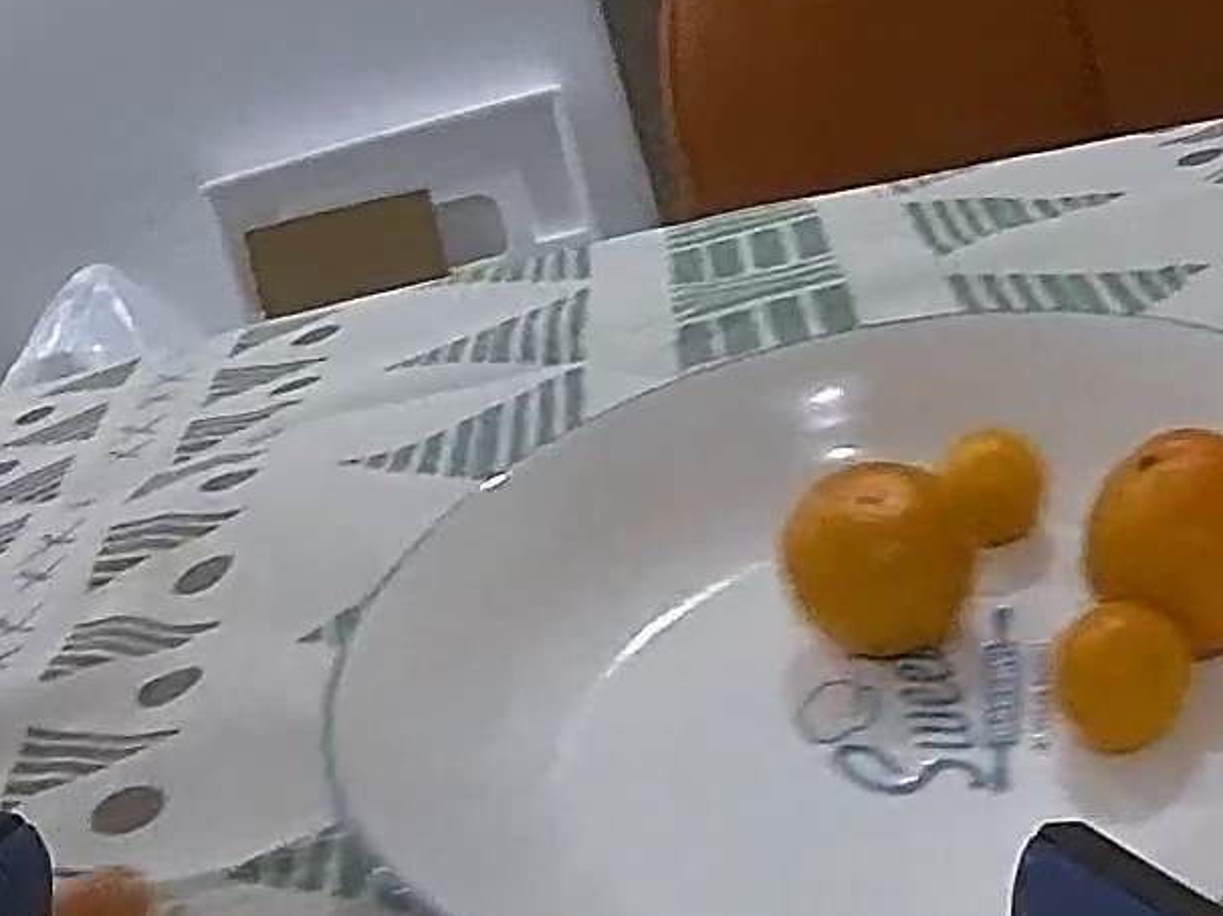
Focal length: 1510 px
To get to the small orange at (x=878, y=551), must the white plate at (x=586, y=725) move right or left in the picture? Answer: right
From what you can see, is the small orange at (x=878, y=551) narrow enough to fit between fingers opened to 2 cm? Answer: Nope
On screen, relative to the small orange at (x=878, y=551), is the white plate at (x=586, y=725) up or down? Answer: down
